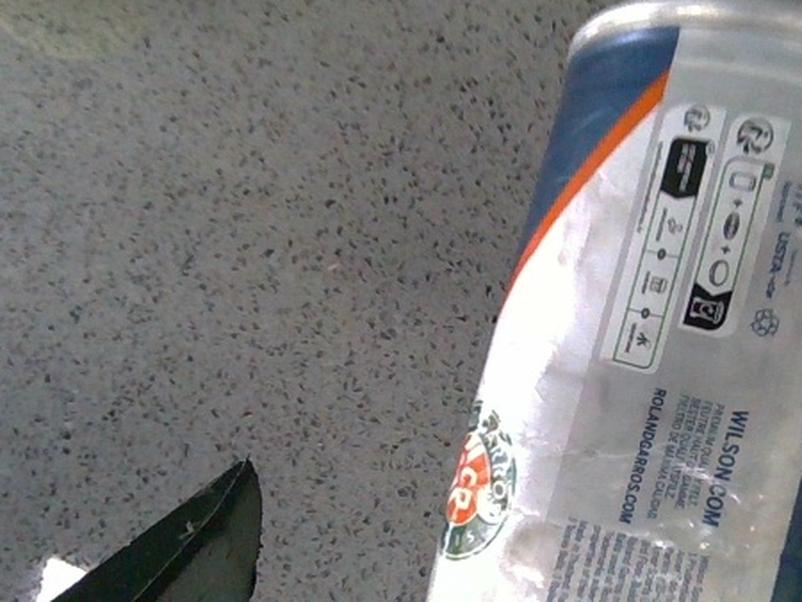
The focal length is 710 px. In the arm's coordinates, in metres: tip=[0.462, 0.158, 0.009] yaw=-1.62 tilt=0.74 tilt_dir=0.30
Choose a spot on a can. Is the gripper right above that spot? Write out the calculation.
Can: at (699, 428)
Going straight down, the gripper lands at: (566, 480)
Error right in the image ≈ 0.022 m
Error up in the image ≈ 0.009 m
Image right, in the arm's axes = (cos(yaw), sin(yaw)) = (cos(-1.62), sin(-1.62)) = (-0.049, -0.999)
Image up, in the arm's axes = (-sin(yaw), cos(yaw)) = (0.999, -0.049)
Move = error right · image right + error up · image up = 0.022 · (-0.049, -0.999) + 0.009 · (0.999, -0.049) = (0.008, -0.022) m
Target = tip + move = (0.462, 0.158) + (0.008, -0.022) = (0.470, 0.136) m
Length of the move = √(0.008² + (-0.022)²) = 0.023 m
Lined up (within 0.02 m)? 0.023 ≥ 0.02, so no
